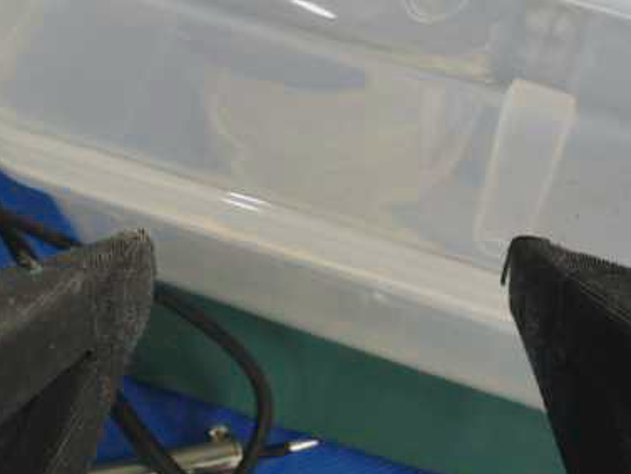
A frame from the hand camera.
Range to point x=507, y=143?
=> It's 168 mm away.
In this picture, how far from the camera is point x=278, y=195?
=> Roughly 204 mm from the viewpoint.
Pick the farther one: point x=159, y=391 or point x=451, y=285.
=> point x=159, y=391
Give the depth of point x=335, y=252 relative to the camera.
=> Close to 204 mm.
